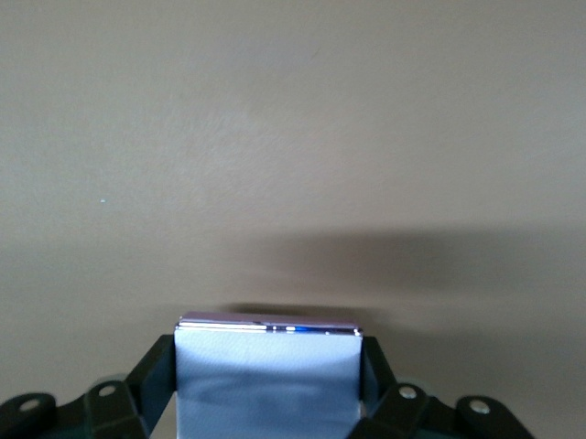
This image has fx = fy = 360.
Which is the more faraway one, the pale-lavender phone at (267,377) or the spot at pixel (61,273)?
spot at pixel (61,273)
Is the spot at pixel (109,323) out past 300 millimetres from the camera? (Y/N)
N
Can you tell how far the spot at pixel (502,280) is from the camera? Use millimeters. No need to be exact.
177
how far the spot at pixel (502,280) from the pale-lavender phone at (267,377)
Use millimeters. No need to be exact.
125
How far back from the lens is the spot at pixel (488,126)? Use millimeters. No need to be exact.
173
